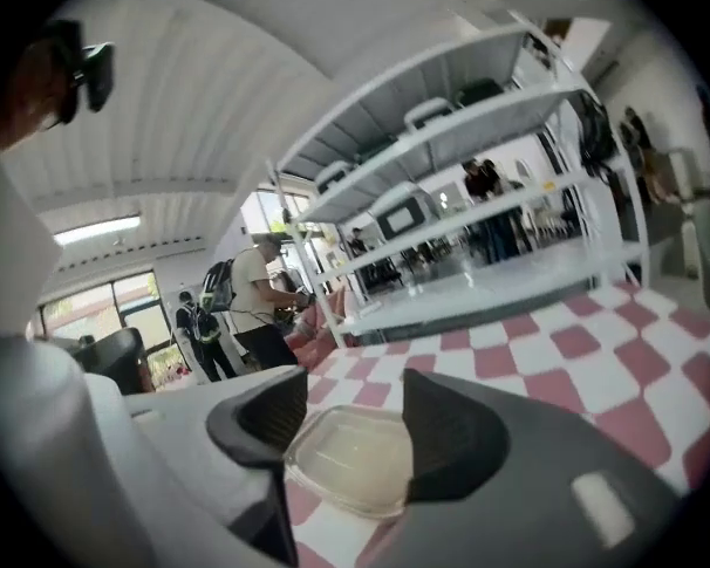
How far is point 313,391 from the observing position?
15.48 inches

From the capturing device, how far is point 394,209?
0.90 meters

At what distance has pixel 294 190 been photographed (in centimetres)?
653.0

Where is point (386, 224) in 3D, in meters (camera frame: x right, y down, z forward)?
(0.174, -0.335, 0.953)

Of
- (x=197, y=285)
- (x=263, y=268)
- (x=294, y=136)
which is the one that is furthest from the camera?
(x=197, y=285)

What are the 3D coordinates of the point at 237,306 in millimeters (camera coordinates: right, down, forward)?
(-937, 178, 1253)

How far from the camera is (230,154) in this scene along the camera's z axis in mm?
1821

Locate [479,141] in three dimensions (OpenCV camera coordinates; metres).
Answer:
(0.874, -1.002, 0.879)

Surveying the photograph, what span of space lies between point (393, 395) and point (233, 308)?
1.42m

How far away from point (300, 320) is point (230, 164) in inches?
99.47

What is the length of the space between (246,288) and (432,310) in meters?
1.35

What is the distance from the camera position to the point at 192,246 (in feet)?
11.02

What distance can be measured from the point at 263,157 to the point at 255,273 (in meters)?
1.86

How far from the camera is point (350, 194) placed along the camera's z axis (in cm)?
116.6

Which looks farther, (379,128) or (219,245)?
(219,245)

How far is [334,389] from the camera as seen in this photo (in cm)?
37.9

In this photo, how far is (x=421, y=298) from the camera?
1249 millimetres

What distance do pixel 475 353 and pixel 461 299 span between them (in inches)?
28.32

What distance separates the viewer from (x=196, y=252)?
352.2cm

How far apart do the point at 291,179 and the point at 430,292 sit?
6894 millimetres

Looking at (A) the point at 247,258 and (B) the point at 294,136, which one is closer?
(A) the point at 247,258

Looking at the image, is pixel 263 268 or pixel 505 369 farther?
pixel 263 268

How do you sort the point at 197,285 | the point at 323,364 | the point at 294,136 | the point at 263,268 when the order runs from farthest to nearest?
the point at 197,285 → the point at 294,136 → the point at 263,268 → the point at 323,364
